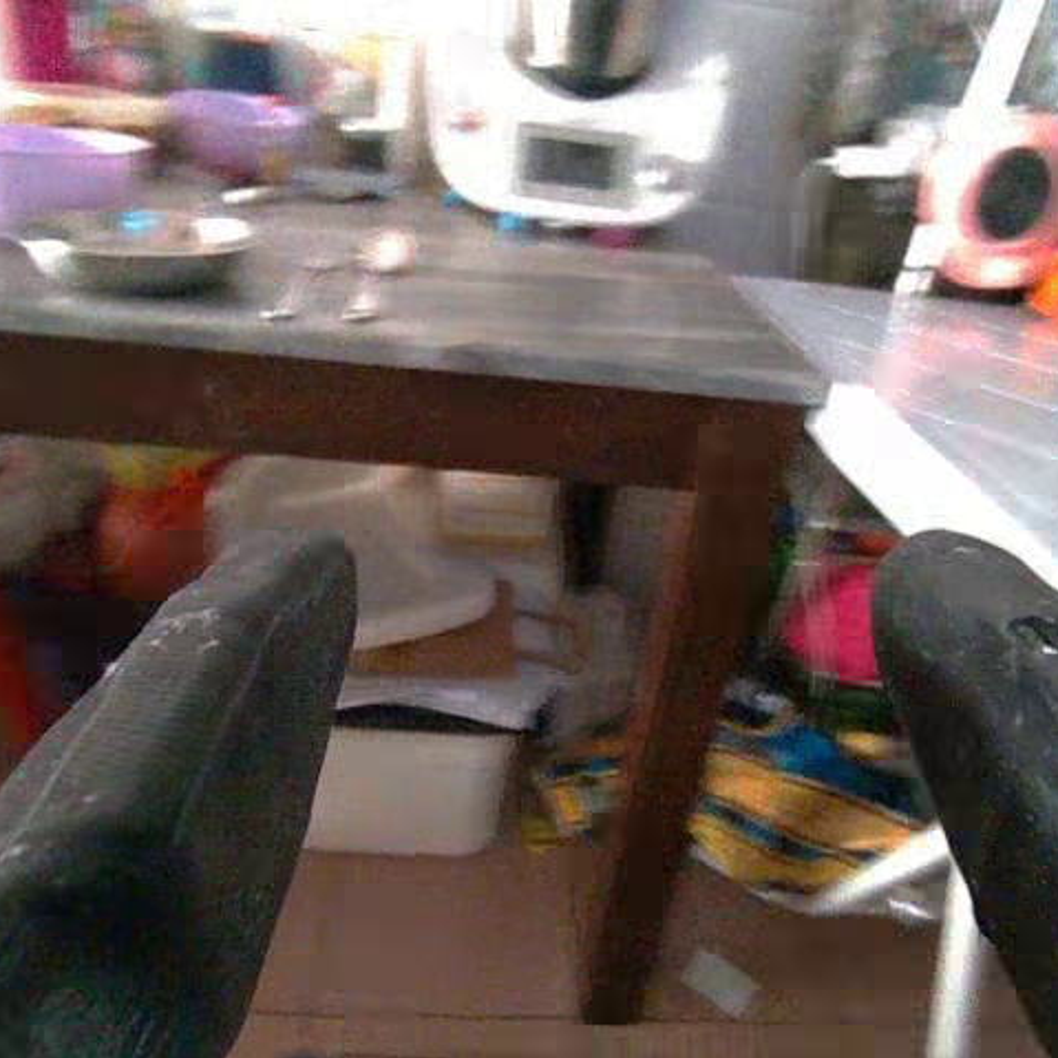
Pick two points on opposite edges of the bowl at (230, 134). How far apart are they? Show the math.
Physical span ~ 11.2 cm
Opposite edges: (180, 128), (301, 143)
Span in the image = sqrt((301 - 180)**2 + (143 - 128)**2) = 122 px
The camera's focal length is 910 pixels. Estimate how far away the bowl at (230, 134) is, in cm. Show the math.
Depth = focal length * physical span / span in the image = 910 * 11.2 / 122 = 83.5 cm
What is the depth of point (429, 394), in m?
0.523
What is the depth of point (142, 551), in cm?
105.3
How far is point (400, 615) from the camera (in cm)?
94.2
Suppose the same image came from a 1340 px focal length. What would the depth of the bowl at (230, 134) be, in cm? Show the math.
Depth = focal length * physical span / span in the image = 1340 * 11.2 / 122 = 123.0 cm
